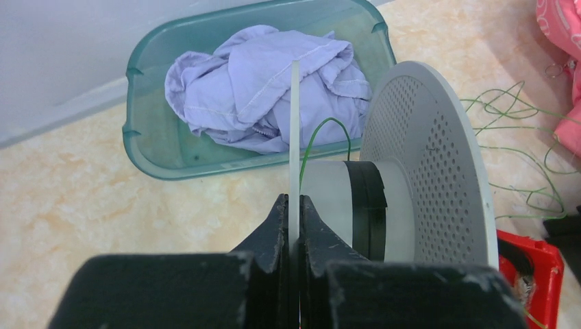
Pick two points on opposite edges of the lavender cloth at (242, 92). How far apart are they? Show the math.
True size ≈ 27.3 cm
Opposite edges: (171, 106), (361, 71)
Size in the image = sqrt((361 - 171)^2 + (106 - 71)^2) = 193 px
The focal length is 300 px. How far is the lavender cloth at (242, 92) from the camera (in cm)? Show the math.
Depth = focal length * true size / size in the image = 300 * 27.3 / 193 = 42.4 cm
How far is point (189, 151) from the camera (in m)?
0.456
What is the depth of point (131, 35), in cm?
44.8
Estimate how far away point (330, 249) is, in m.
0.082
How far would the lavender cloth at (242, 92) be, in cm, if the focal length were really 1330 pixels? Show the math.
Depth = focal length * true size / size in the image = 1330 * 27.3 / 193 = 188.1 cm
